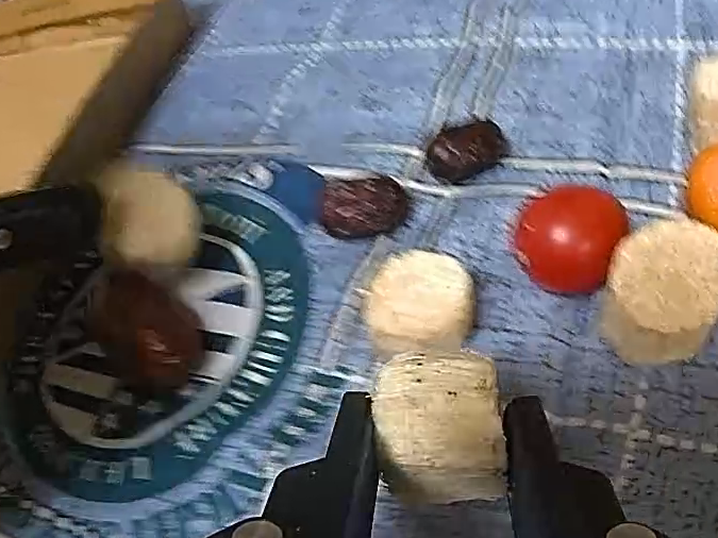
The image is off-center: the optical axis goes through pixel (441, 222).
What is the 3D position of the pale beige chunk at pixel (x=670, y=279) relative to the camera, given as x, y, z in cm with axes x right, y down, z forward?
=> (5.7, 0.9, 14.9)
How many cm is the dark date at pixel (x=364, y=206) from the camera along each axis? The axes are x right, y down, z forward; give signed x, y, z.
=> (-2.1, -1.1, 19.9)
